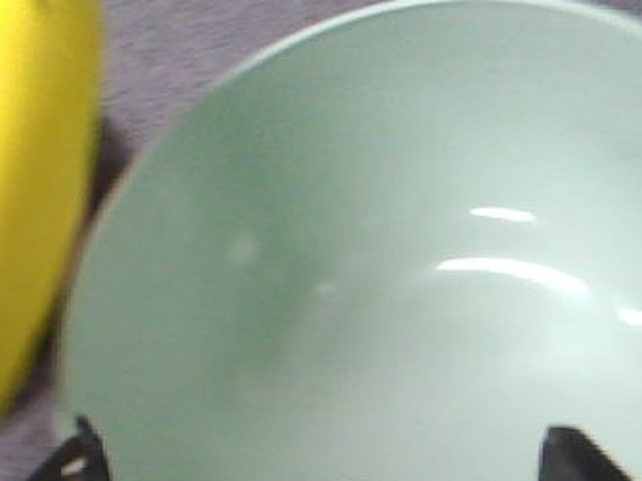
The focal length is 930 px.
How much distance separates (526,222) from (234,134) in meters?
0.10

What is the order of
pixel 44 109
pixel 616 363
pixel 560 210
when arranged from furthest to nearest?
pixel 560 210, pixel 616 363, pixel 44 109

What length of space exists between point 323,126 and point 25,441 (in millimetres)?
177

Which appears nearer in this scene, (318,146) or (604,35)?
(604,35)

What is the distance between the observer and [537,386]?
0.973ft

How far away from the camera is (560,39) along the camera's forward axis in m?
0.27

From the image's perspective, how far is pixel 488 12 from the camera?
275 millimetres

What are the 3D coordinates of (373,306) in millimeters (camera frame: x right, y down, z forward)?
(18, 23, 327)

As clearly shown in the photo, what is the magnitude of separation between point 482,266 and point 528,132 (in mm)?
50

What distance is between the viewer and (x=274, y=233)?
323mm

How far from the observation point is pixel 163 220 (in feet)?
1.00

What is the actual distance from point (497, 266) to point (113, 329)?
0.13m

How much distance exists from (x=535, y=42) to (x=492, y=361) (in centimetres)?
10.3

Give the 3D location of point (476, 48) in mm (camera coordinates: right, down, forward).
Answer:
(47, -58, 284)

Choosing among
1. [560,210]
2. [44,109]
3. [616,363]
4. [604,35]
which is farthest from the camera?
[560,210]

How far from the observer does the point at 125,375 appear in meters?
0.28

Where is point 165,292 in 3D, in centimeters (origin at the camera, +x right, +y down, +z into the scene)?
(-5.1, 1.7, 30.3)

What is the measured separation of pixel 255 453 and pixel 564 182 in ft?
0.43

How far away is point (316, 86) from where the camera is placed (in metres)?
0.30

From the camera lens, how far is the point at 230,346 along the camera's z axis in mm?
314

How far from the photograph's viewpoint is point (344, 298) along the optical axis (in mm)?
327

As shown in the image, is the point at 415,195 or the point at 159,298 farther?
the point at 415,195

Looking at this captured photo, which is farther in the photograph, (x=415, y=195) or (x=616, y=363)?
(x=415, y=195)
